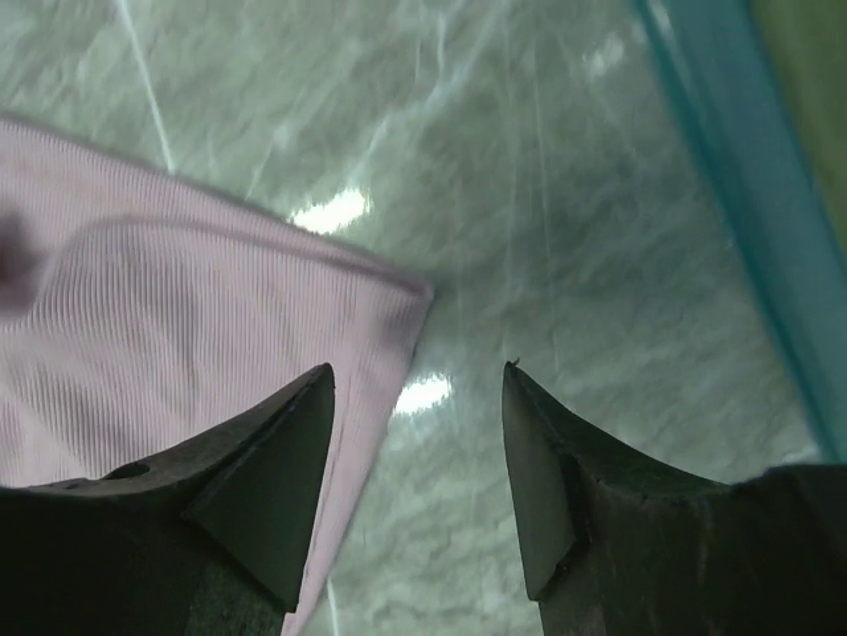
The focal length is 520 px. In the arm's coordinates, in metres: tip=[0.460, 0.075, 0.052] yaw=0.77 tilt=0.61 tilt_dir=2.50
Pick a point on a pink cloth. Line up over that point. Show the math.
Pink cloth: pixel (163, 305)
Going straight down, the gripper lands at: (432, 339)
Error right in the picture ≈ -0.100 m
Error up in the picture ≈ 0.010 m
Picture right, in the arm's axes = (cos(yaw), sin(yaw)) = (cos(0.77), sin(0.77)) = (0.718, 0.696)
Picture up, in the arm's axes = (-sin(yaw), cos(yaw)) = (-0.696, 0.718)
Move = error right · picture right + error up · picture up = -0.100 · (0.718, 0.696) + 0.010 · (-0.696, 0.718) = (-0.079, -0.062) m
New position = tip + move = (0.460, 0.075) + (-0.079, -0.062) = (0.381, 0.013) m
Distance to move = √((-0.079)² + (-0.062)²) = 0.100 m
Lined up already (within 0.02 m)? 0.100 ≥ 0.02, so no
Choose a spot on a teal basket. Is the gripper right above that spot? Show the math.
Teal basket: pixel (716, 78)
Going straight down, the gripper lands at: (432, 339)
Error right in the picture ≈ 0.085 m
Error up in the picture ≈ 0.083 m
Picture right, in the arm's axes = (cos(yaw), sin(yaw)) = (cos(0.77), sin(0.77)) = (0.718, 0.696)
Picture up, in the arm's axes = (-sin(yaw), cos(yaw)) = (-0.696, 0.718)
Move = error right · picture right + error up · picture up = 0.085 · (0.718, 0.696) + 0.083 · (-0.696, 0.718) = (0.003, 0.119) m
New position = tip + move = (0.460, 0.075) + (0.003, 0.119) = (0.463, 0.194) m
Distance to move = √(0.003² + 0.119²) = 0.119 m
Lined up (within 0.02 m)? 0.119 ≥ 0.02, so no
